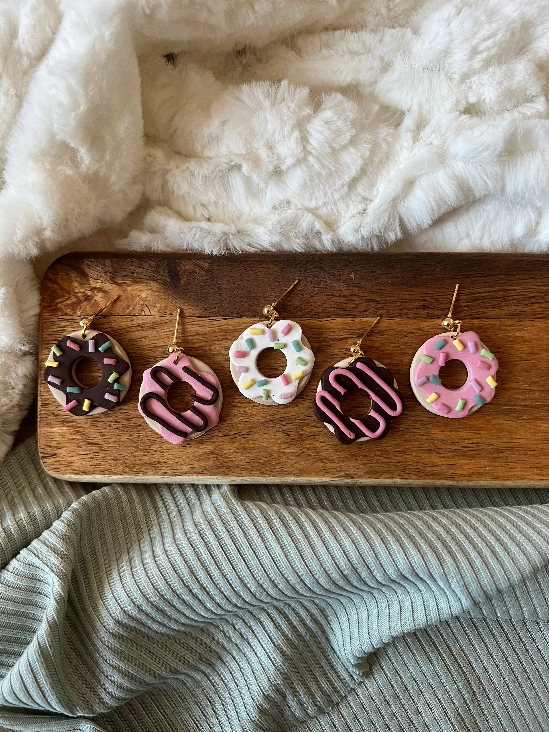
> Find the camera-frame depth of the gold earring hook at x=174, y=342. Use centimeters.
19
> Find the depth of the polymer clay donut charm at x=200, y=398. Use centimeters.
18
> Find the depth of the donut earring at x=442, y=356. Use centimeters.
18
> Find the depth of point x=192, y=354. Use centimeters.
19
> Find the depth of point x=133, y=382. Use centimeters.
19
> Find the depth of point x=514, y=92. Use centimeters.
18
